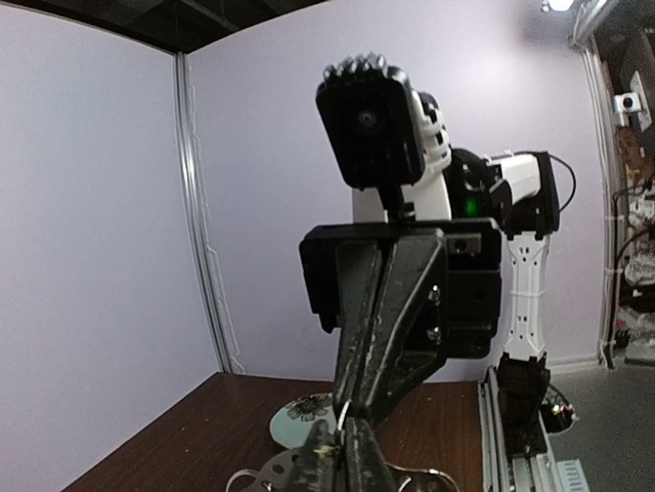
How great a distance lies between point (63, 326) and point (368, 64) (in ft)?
2.298

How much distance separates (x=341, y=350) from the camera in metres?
0.116

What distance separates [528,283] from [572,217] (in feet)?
0.948

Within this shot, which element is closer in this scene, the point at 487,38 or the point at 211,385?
the point at 487,38

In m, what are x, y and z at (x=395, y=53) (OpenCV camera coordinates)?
(0.129, -0.448, 0.667)

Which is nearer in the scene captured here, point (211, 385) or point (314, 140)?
point (314, 140)

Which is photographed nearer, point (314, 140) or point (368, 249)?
point (368, 249)

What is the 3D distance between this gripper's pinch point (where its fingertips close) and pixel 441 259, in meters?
0.080

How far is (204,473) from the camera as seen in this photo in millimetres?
499

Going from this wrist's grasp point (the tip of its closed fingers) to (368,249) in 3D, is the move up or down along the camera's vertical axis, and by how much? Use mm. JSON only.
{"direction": "up", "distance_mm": 55}

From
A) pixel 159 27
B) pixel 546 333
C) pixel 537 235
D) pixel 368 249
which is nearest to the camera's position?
pixel 368 249

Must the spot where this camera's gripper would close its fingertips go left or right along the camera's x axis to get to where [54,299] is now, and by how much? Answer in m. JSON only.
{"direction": "left", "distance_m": 0.538}

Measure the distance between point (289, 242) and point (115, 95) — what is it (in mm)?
573

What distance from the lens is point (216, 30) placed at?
276.4 centimetres

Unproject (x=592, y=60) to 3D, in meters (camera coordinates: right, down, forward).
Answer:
(0.541, -0.414, 0.511)

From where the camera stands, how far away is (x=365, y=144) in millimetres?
132

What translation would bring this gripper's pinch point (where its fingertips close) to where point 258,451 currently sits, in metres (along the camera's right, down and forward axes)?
(-0.148, 0.310, 0.467)

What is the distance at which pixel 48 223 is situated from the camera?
497 millimetres

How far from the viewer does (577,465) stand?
14.55 inches

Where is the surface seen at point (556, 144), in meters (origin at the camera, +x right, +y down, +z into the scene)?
(0.459, -0.235, 0.596)

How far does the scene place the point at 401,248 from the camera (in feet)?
0.469

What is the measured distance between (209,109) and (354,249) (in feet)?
2.869

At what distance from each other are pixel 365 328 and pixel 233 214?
0.820m

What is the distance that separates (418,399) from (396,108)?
2.223ft

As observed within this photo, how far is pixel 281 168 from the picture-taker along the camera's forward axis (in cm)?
80.7

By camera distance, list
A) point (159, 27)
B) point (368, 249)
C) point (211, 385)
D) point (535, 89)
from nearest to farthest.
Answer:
point (368, 249)
point (535, 89)
point (211, 385)
point (159, 27)

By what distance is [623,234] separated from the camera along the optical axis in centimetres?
55.4
